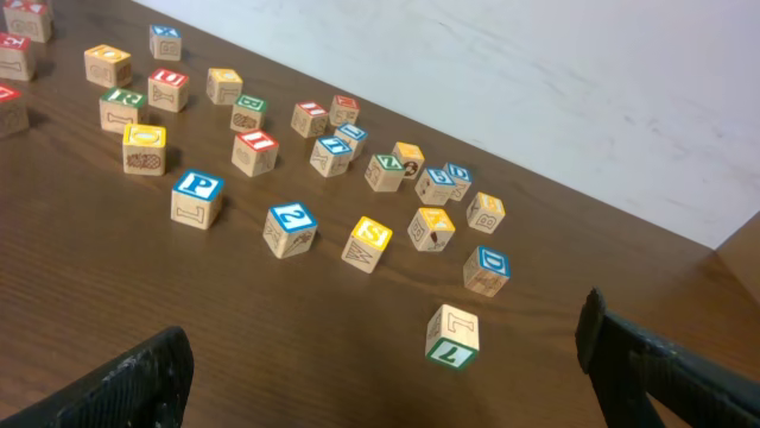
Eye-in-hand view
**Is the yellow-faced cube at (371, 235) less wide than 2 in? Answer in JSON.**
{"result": true}

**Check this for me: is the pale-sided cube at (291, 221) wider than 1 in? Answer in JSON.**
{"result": true}

